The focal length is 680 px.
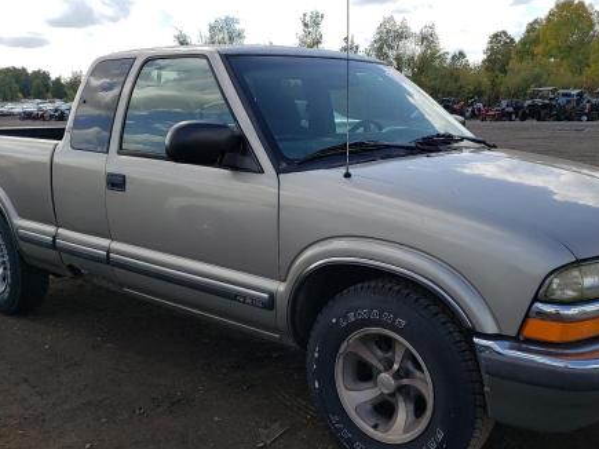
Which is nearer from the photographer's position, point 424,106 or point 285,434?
point 285,434

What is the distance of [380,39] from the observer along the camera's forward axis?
7136 cm

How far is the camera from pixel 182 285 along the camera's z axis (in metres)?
3.61

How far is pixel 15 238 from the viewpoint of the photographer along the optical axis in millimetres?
4812

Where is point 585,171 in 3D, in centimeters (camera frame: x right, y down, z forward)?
(140, -26, 329)

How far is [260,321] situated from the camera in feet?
10.9

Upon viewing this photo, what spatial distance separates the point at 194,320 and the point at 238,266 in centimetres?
180

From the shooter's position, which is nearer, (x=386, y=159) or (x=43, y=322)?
(x=386, y=159)

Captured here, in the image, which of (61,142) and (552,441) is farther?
(61,142)

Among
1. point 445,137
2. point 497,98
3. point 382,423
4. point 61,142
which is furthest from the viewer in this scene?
point 497,98

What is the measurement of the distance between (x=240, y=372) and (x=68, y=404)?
3.17 ft

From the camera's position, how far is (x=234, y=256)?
131 inches

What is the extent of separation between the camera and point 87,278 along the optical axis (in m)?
4.50

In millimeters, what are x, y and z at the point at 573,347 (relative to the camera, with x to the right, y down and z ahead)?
(970, 436, 2368)

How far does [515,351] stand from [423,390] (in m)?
0.50

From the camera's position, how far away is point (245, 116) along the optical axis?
3.33m

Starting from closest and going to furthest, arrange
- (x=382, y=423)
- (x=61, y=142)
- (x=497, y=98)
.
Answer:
(x=382, y=423), (x=61, y=142), (x=497, y=98)

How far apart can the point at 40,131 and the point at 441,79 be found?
7156 centimetres

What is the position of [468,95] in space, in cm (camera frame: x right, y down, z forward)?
(1781, -1351, 7174)

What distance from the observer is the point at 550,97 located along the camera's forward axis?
148 feet

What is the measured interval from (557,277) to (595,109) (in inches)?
1602

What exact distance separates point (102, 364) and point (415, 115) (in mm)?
2422

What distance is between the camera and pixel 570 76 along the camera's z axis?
7250 cm
